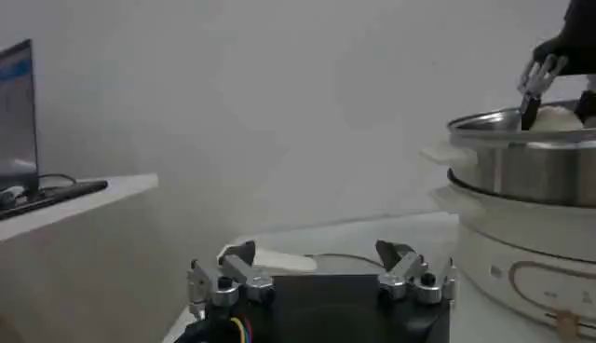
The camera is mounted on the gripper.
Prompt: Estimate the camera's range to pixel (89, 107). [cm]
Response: About 75.2 centimeters.

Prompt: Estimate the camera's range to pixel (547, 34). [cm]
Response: 61.2 centimeters or so.

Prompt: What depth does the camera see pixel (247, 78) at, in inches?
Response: 27.4 inches.

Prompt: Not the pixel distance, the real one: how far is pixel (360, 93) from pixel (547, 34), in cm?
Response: roughly 38.1 centimeters

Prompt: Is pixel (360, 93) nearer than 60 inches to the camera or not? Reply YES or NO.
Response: YES

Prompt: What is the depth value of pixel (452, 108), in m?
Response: Approximately 0.665 meters.

